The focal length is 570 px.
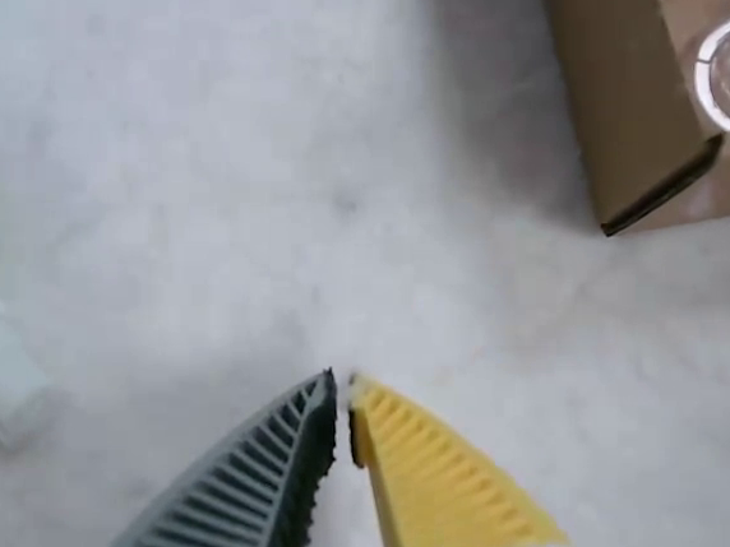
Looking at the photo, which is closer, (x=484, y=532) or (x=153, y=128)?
(x=484, y=532)

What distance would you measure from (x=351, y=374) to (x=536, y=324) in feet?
0.152

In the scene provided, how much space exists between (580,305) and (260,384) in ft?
0.260

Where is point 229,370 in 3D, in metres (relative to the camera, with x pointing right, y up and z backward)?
(-0.033, -0.024, -0.140)

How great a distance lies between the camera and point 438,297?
0.459 feet

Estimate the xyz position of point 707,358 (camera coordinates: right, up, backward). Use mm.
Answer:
(81, -20, -135)

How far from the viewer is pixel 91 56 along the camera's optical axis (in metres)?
0.158

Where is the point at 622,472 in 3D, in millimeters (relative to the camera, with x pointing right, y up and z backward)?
(59, -46, -131)

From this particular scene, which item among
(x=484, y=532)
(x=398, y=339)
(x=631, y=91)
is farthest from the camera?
(x=398, y=339)

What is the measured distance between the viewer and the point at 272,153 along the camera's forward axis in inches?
5.88

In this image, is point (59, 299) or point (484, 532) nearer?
point (484, 532)

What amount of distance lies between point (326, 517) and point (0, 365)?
0.088m

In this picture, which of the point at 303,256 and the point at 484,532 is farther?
the point at 303,256

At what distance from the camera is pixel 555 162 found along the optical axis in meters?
0.145

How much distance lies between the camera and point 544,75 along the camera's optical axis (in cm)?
15.0

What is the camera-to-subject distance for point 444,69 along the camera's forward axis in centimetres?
15.1

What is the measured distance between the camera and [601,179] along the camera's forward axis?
135 mm

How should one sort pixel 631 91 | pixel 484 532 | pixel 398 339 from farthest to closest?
pixel 398 339 > pixel 631 91 > pixel 484 532

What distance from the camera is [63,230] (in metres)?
0.148

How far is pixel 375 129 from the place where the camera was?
149 millimetres

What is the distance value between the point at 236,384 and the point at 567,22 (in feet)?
0.384

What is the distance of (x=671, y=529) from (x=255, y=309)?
0.109 m
